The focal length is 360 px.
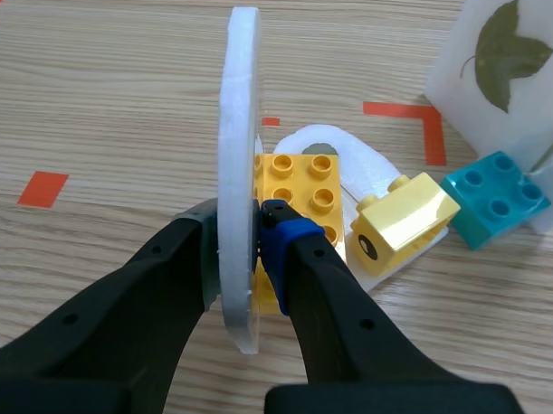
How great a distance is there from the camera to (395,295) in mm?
154

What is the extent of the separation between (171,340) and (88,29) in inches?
9.62

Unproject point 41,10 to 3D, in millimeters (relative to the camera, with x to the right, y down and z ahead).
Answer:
(-171, -143, 254)

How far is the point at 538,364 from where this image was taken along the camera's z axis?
13.9 cm

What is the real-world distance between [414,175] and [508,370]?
95mm

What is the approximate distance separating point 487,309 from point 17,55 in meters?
0.309

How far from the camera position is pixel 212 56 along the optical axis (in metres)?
0.227

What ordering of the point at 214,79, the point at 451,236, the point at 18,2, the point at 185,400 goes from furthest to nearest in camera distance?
the point at 18,2
the point at 214,79
the point at 451,236
the point at 185,400

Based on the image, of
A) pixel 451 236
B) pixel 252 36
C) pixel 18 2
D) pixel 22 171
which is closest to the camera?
pixel 252 36

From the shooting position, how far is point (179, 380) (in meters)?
0.140

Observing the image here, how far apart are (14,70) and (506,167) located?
0.290 m

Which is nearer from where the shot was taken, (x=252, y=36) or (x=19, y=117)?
(x=252, y=36)

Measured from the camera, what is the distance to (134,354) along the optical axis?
0.070 meters

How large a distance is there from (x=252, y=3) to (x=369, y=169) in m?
0.161

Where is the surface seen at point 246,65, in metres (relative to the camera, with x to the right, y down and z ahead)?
(-0.006, -0.031, 0.076)

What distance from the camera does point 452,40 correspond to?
0.561 ft

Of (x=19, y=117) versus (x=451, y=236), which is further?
(x=19, y=117)

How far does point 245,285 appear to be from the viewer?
7.8 centimetres

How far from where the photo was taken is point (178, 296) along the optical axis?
88 millimetres

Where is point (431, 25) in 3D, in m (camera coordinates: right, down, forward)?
(0.106, -0.125, 0.237)

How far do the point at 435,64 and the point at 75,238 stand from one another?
20.5cm

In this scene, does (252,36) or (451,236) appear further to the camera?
(451,236)

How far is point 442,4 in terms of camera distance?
0.247m
